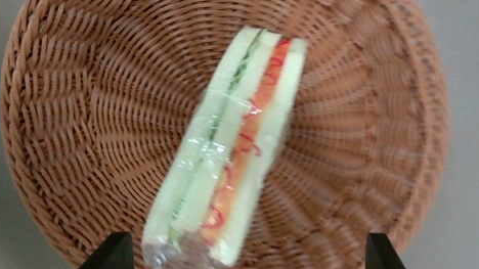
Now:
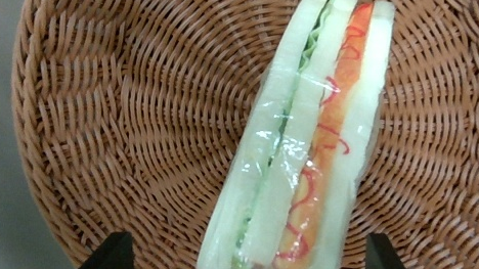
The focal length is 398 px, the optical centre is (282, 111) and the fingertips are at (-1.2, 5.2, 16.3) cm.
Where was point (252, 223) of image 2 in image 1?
[184, 203]
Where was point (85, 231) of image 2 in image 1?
[58, 213]
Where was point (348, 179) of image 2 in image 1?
[257, 174]
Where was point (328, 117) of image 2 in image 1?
[246, 128]
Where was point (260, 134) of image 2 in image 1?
[193, 140]
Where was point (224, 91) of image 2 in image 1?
[176, 102]
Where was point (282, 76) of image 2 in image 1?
[215, 96]
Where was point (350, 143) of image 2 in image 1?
[261, 148]
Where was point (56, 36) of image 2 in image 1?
[38, 54]
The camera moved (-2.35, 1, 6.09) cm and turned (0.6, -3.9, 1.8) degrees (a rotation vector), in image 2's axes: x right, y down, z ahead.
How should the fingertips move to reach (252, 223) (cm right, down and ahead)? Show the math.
Same point in image 1: (184, 203)
Lens distortion: small
With the camera's turn undone = (184, 203) rotated by (-0.6, 3.9, -1.8) degrees = (215, 209)
Parallax in x = 215 - 252 = -37 px
Pixels from centre = 215 - 282 = -67 px
Depth = (focal length × move right - pixels from centre × move ahead) / parallax = (398 × (-2.35) - (-67) × 6.09) / (-37) = (-935.3 - (-408.03)) / (-37) = -527.27 / (-37) = 14.3 cm
Right of the camera = (x - centre x) × depth / focal length = (252 - 282) × 14.3 / 398 = -1.1 cm
Down from the camera = (y - centre y) × depth / focal length = (223 - 111) × 14.3 / 398 = 4.0 cm
Offset = (right, down, depth) - fingertips = (-1.1, 4.0, 14.3) - (-1.2, 5.2, 16.3) = (0.1, -1.2, -2.0) cm
Between the fingers? maybe
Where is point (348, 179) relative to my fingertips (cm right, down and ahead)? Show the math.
Same point in image 1: (257, 174)
Lens distortion: small
With the camera's turn undone = (257, 174) rotated by (-0.6, 3.9, -1.8) degrees = (286, 178)
Parallax in x = 286 - 348 = -62 px
Pixels from centre = 286 - 282 = 4 px
Depth = (focal length × move right - pixels from centre × move ahead) / parallax = (398 × (-2.35) - 4 × 6.09) / (-62) = (-935.3 - 24.36) / (-62) = -959.66 / (-62) = 15.5 cm
Right of the camera = (x - centre x) × depth / focal length = (348 - 282) × 15.5 / 398 = 2.6 cm
Down from the camera = (y - centre y) × depth / focal length = (179 - 111) × 15.5 / 398 = 2.6 cm
Offset = (right, down, depth) - fingertips = (2.6, 2.6, 15.5) - (-1.2, 5.2, 16.3) = (3.8, -2.6, -0.8) cm
Between the fingers? no
